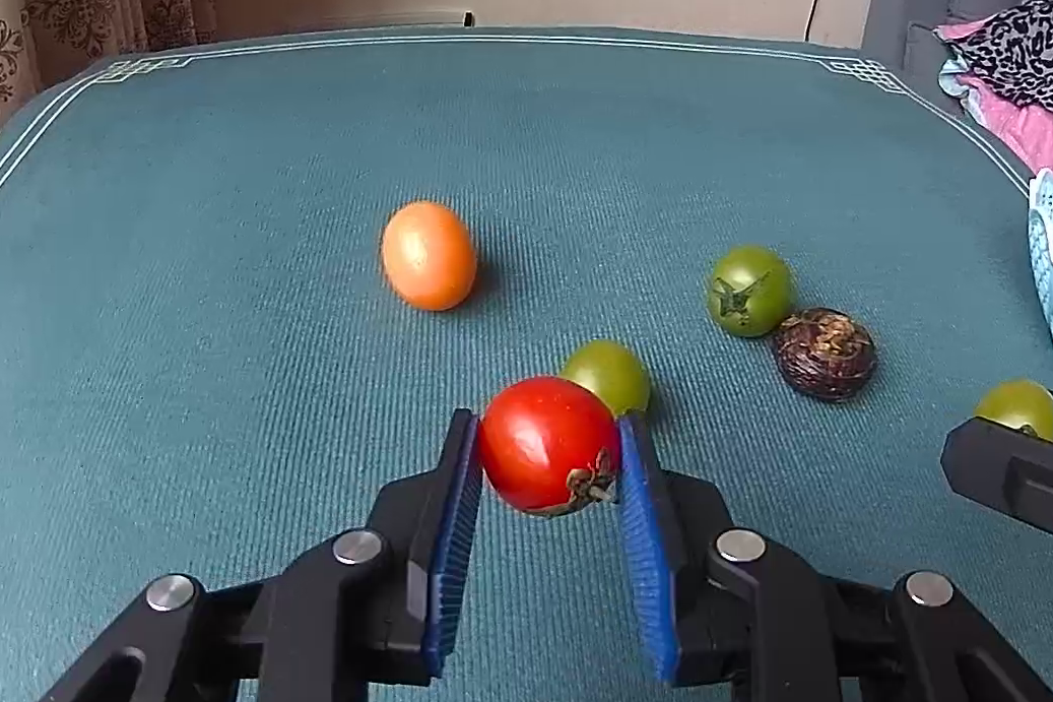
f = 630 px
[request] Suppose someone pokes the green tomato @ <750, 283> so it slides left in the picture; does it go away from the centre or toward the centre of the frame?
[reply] toward the centre
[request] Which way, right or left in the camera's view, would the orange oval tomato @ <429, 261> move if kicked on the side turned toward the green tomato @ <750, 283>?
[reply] left
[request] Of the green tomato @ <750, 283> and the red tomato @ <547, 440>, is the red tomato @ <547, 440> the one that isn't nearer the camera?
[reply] no
